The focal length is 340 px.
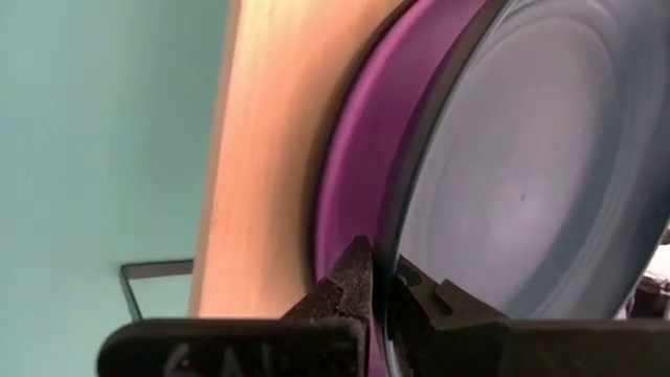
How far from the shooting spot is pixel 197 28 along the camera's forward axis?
23.7 centimetres

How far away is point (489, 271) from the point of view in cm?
15.1

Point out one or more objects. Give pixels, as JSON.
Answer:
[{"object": "purple plate", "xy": [351, 199]}]

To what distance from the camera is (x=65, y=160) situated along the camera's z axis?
20.4 centimetres

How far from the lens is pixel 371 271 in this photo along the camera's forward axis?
80 mm

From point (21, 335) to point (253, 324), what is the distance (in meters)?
0.263

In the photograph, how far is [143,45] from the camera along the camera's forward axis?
8.62 inches

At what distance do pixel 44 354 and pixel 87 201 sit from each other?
0.102 meters

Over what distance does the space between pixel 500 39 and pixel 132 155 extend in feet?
0.742

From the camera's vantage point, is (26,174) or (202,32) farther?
(202,32)

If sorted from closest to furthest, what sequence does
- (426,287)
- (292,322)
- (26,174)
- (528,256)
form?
(292,322) → (426,287) → (528,256) → (26,174)

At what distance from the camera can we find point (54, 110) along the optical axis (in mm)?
197

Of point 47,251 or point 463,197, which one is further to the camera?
point 47,251

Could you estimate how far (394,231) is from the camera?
0.086 m

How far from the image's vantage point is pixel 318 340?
0.116 feet

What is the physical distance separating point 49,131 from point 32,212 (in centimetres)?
4.9

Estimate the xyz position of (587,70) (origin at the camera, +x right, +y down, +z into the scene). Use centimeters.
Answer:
(10.3, -4.9, 13.8)

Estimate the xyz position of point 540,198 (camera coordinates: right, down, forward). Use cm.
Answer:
(9.2, 0.4, 15.3)
